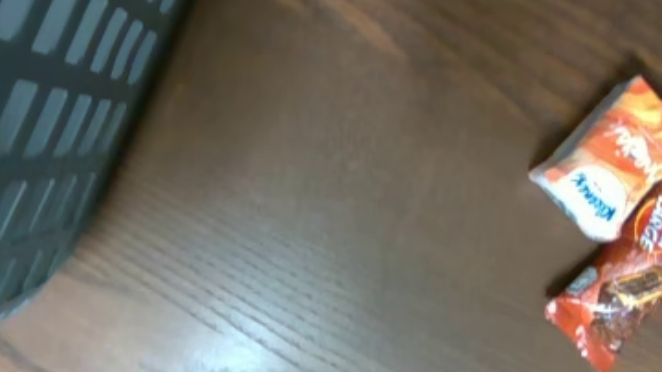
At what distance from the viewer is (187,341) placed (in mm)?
340

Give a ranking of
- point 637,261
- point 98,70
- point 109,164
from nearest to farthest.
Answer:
point 98,70 < point 637,261 < point 109,164

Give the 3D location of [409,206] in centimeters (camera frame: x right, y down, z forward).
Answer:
(4.4, 1.1, 32.9)

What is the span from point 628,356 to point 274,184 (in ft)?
0.729

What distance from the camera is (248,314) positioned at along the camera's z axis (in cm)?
33.7

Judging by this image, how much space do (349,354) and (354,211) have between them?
8.1 cm

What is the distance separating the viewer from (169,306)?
340mm

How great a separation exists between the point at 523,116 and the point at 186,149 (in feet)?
0.615

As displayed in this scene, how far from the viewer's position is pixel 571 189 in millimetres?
289

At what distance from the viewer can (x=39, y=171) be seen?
24.1cm

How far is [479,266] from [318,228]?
93 millimetres

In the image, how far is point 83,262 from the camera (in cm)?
34.3

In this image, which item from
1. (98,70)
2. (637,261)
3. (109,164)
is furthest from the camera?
(109,164)

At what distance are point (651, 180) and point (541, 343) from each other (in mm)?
108

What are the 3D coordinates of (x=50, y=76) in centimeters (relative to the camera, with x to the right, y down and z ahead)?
(-9.5, -3.7, 21.3)

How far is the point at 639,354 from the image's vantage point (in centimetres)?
32.0

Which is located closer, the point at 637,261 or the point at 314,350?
the point at 637,261

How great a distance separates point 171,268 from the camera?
340 millimetres

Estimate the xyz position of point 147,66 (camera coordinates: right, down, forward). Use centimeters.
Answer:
(-9.0, -5.9, 30.6)

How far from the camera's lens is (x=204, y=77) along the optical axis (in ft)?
1.104

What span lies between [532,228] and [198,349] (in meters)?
0.199

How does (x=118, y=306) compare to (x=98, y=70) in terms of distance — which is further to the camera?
(x=118, y=306)

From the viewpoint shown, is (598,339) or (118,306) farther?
(118,306)
